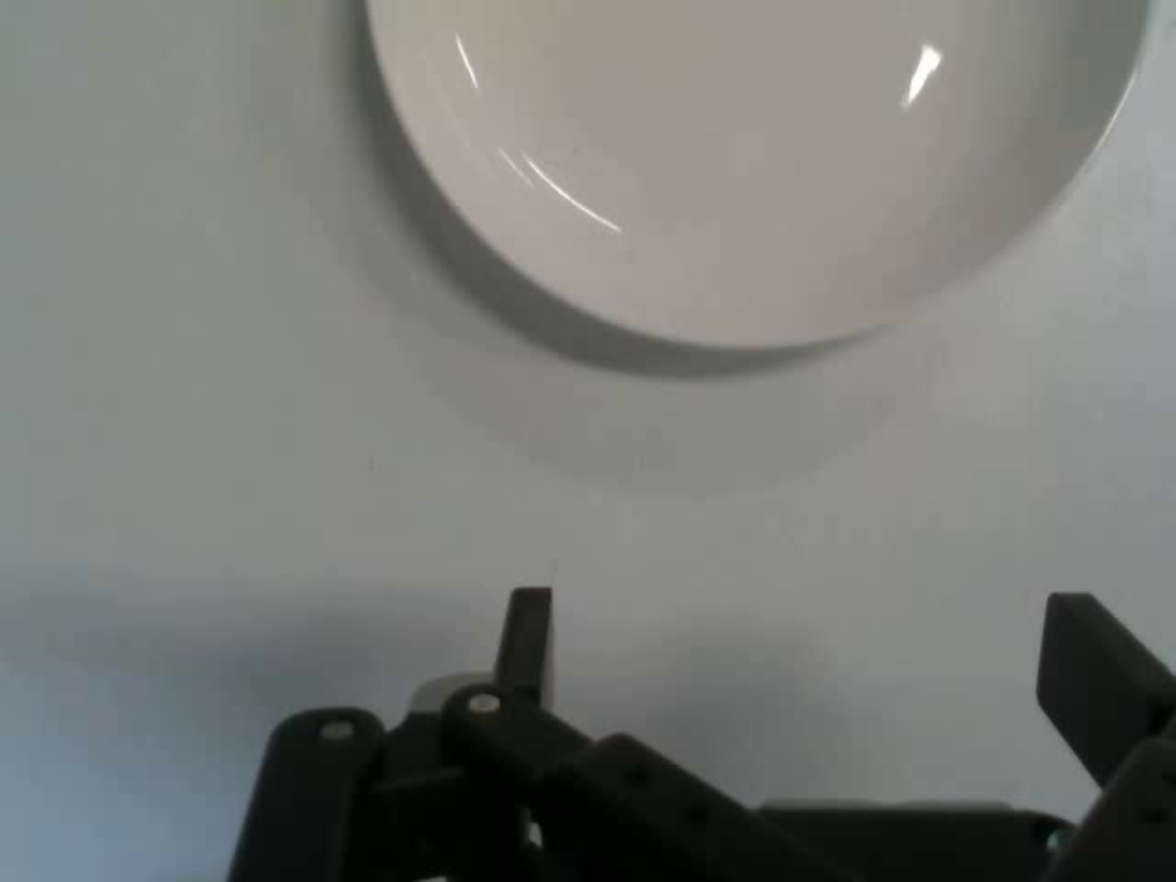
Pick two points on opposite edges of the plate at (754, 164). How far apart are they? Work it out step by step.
True span ≈ 16.8 cm
Edge pixels: (394, 188), (1066, 188)
Apparent span = 1066 - 394 = 672 px
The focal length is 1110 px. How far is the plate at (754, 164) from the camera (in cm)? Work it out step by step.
Depth = focal length · true span / apparent span = 1110 · 16.8 / 672 = 27.8 cm
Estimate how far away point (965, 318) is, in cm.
28.8
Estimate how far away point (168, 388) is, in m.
0.302
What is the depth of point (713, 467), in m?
0.293
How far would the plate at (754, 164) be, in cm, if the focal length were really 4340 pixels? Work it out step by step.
Depth = focal length · true span / apparent span = 4340 · 16.8 / 672 = 108.5 cm
